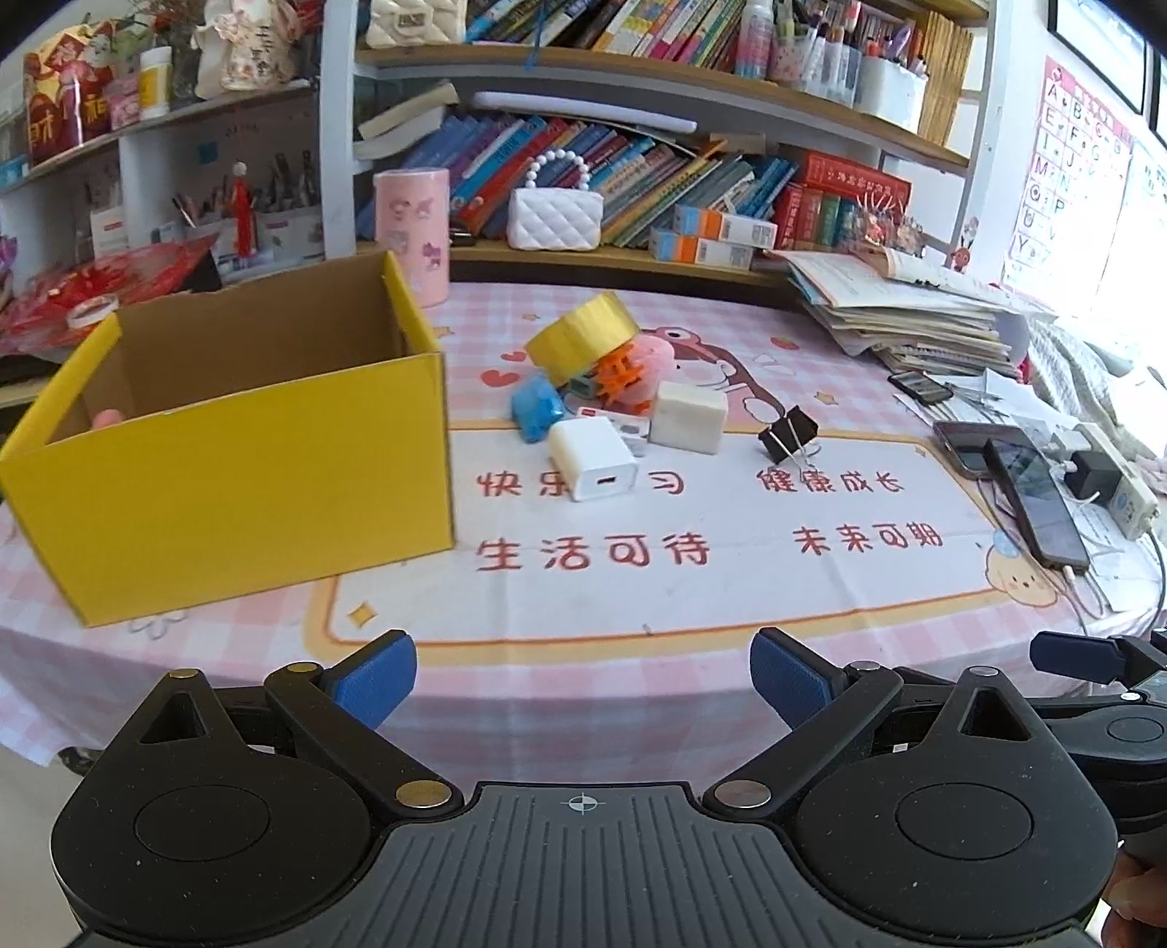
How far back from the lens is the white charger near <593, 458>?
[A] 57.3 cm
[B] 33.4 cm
B

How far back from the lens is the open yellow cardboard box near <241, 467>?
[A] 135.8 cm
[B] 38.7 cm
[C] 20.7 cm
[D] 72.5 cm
C

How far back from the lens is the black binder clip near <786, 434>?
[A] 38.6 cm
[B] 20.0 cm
A

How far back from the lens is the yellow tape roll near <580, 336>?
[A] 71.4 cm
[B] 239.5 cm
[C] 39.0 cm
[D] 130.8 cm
C

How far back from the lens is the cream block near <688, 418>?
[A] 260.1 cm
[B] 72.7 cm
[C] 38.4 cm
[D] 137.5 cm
C

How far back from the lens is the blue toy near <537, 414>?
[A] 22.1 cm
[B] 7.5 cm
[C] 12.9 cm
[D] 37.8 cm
D

